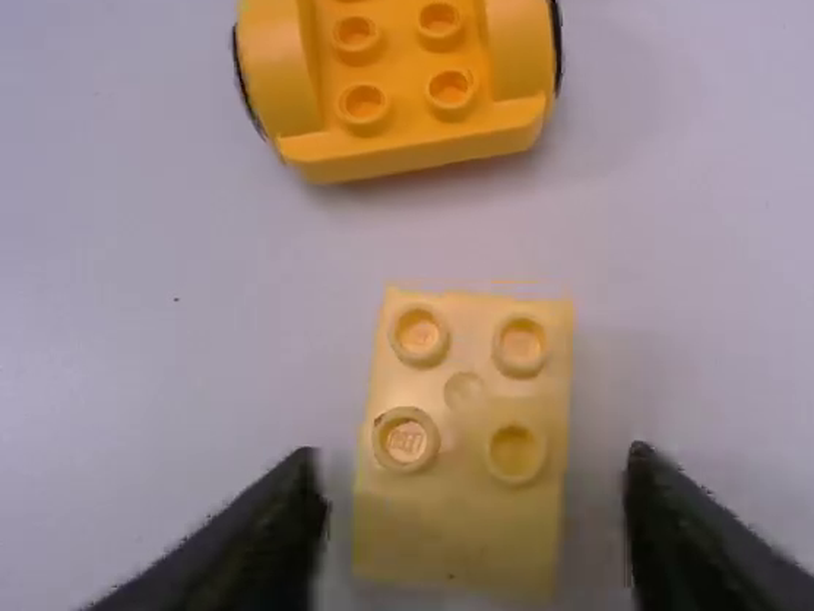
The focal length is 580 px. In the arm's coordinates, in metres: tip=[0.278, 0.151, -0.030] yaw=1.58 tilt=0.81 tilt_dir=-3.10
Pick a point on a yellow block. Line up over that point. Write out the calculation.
Yellow block: pixel (462, 453)
Going straight down, the gripper lands at: (473, 477)
Offset right in the picture: about -0.002 m
Offset up in the picture: about 0.003 m
Picture right, in the arm's axes = (cos(yaw), sin(yaw)) = (cos(1.58), sin(1.58)) = (-0.009, 1.000)
Picture up, in the arm's axes = (-sin(yaw), cos(yaw)) = (-1.000, -0.009)
Move = offset right * picture right + offset up * picture up = -0.002 * (-0.009, 1.000) + 0.003 * (-1.000, -0.009) = (-0.003, -0.002) m
New position = tip + move = (0.278, 0.151) + (-0.003, -0.002) = (0.275, 0.149) m
Distance to move = sqrt((-0.003)^2 + (-0.002)^2) = 0.004 m
Lined up already (within 0.02 m)? 0.004 < 0.02, so yes
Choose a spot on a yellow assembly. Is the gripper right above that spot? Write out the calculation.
Yellow assembly: pixel (398, 34)
Going straight down, the gripper lands at: (473, 477)
Offset right in the picture: about -0.014 m
Offset up in the picture: about 0.081 m
Picture right, in the arm's axes = (cos(yaw), sin(yaw)) = (cos(1.58), sin(1.58)) = (-0.009, 1.000)
Picture up, in the arm's axes = (-sin(yaw), cos(yaw)) = (-1.000, -0.009)
Move = offset right * picture right + offset up * picture up = -0.014 * (-0.009, 1.000) + 0.081 * (-1.000, -0.009) = (-0.081, -0.015) m
New position = tip + move = (0.278, 0.151) + (-0.081, -0.015) = (0.197, 0.136) m
Distance to move = sqrt((-0.081)^2 + (-0.015)^2) = 0.082 m
Lined up (within 0.02 m)? 0.082 >= 0.02, so no
